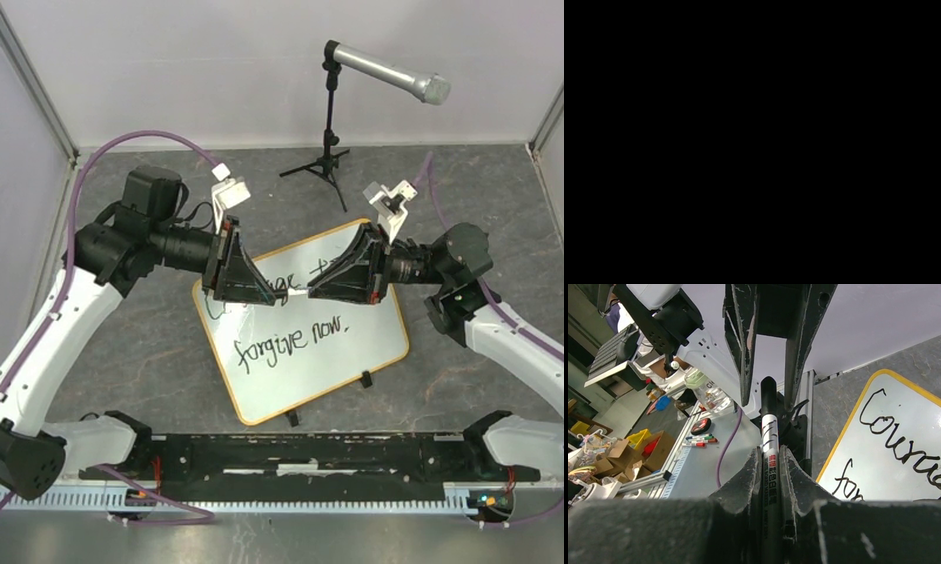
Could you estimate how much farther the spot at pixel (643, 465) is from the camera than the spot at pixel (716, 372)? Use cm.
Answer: 214.3 centimeters
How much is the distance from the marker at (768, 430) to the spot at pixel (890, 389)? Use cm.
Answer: 19.6 centimeters
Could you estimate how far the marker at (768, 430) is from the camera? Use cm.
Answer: 15.4 centimeters
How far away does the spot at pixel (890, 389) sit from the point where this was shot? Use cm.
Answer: 27.7 centimeters
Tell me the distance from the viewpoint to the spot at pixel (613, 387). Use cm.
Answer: 582.5 centimeters
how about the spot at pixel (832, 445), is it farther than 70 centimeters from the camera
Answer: no
